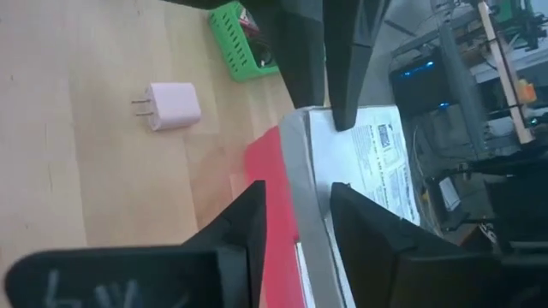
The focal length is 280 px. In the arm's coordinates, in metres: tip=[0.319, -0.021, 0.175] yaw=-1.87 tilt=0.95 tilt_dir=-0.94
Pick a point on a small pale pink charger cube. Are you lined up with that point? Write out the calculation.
Small pale pink charger cube: at (174, 112)
Where the gripper would land if lowered straight down: (301, 199)
Error right in the image: about -0.001 m
Error up in the image: about 0.103 m
Image right, in the arm's axes = (cos(yaw), sin(yaw)) = (cos(-1.87), sin(-1.87)) = (-0.295, -0.956)
Image up, in the arm's axes = (-sin(yaw), cos(yaw)) = (0.956, -0.295)
Move = error right * image right + error up * image up = -0.001 * (-0.295, -0.956) + 0.103 * (0.956, -0.295) = (0.099, -0.029) m
Goal = tip + move = (0.319, -0.021) + (0.099, -0.029) = (0.418, -0.050) m
Length of the move = sqrt(0.099^2 + (-0.029)^2) = 0.103 m
Lined up (within 0.02 m)? 0.103 >= 0.02, so no
